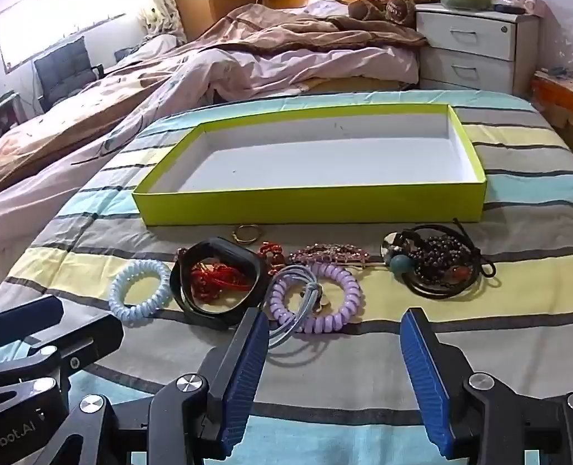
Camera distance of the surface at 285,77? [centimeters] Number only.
93.4

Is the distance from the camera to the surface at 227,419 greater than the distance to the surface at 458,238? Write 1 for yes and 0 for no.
0

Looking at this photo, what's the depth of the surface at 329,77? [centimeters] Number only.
98.1

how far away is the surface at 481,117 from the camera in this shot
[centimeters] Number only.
33.6

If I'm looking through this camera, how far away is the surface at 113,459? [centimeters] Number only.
5.9

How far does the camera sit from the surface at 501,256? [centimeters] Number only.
18.7

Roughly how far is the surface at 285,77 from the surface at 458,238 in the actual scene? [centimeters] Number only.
88.3

